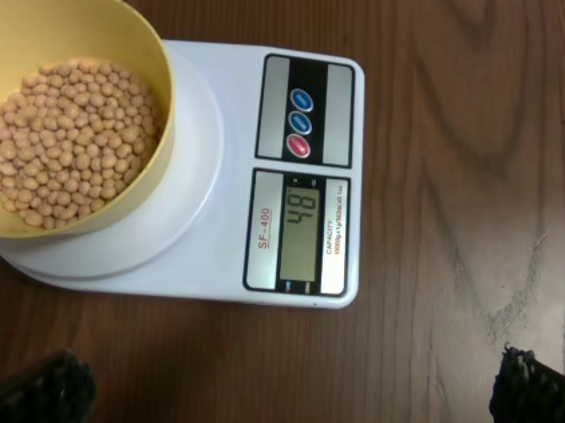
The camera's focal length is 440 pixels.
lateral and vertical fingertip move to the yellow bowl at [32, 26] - 128 millimeters left, 67 millimeters up.
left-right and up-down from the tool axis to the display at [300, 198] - 3 millimeters right, 21 millimeters down.
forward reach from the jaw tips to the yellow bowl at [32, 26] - 161 millimeters.
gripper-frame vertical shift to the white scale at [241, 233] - 35 millimeters down.
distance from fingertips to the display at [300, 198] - 157 millimeters.
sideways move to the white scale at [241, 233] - 29 millimeters left.
